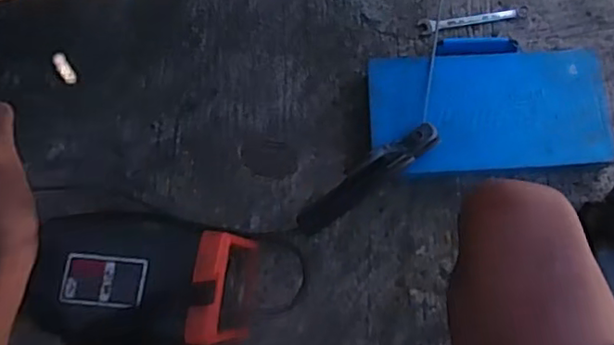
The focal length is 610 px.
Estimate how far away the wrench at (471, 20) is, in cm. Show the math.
Opposite edges: (418, 29), (526, 9)
Real span across the view ≈ 15.4 cm
Span in pixels = √((526 - 418)² + (29 - 9)²) = 110 px
Distance from the camera = focal length · real span / span in pixels = 610 · 15.4 / 110 = 85.4 cm
